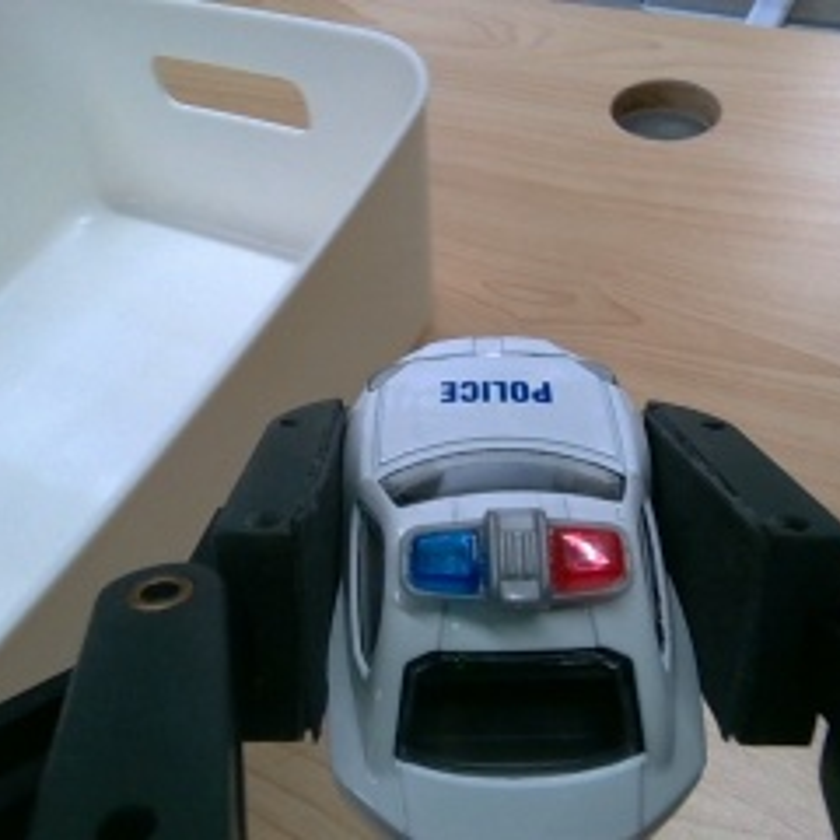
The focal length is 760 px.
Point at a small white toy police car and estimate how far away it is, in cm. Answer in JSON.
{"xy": [516, 719], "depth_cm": 7.8}
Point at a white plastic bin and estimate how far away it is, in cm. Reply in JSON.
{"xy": [40, 271], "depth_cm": 32.5}
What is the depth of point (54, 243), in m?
0.33
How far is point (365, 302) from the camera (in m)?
0.22
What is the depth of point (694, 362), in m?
0.26
